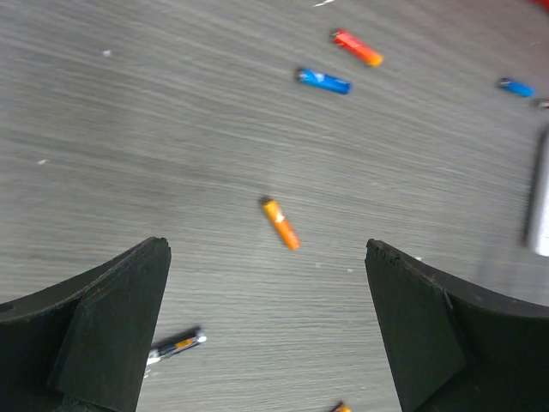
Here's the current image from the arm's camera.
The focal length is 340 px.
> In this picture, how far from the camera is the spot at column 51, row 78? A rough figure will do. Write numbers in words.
seven inches
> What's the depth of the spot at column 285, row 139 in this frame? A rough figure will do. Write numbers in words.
ten inches
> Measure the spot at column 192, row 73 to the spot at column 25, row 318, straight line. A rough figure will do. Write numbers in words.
seven inches
